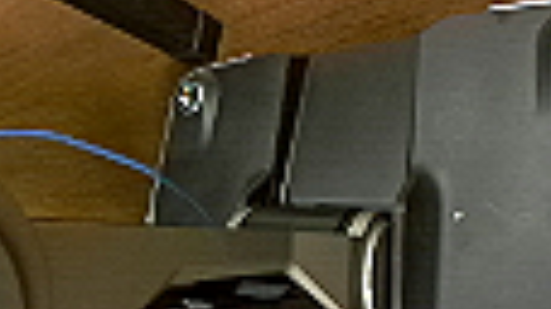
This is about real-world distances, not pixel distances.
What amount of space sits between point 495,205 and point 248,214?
0.848 ft

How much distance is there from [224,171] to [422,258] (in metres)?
0.314

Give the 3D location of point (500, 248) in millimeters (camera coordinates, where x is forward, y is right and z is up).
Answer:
(397, 215, -90)

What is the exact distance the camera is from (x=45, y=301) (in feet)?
0.561

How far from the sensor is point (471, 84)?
460 mm

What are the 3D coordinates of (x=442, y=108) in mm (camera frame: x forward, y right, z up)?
(470, 183, 51)

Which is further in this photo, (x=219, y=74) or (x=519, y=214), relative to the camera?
(x=219, y=74)

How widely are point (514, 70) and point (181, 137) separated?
1.592 ft

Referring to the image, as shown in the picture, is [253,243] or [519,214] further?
[519,214]

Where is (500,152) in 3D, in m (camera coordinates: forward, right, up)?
(0.425, 0.227, 0.003)

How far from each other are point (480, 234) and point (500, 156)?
0.266 feet

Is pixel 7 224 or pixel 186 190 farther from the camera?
pixel 186 190

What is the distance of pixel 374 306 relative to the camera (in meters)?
0.386

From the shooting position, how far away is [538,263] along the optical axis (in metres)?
0.377

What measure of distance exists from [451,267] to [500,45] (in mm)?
241

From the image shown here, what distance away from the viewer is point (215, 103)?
2.259 ft

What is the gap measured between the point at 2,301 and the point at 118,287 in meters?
0.051

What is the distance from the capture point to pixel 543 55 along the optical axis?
1.396 ft

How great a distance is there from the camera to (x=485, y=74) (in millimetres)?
454

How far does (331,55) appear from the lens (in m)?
0.646

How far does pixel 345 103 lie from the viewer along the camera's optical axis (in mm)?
596

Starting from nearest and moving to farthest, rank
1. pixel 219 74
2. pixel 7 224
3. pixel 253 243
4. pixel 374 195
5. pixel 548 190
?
pixel 7 224 → pixel 253 243 → pixel 548 190 → pixel 374 195 → pixel 219 74

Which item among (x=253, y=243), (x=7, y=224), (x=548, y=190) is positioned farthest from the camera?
(x=548, y=190)
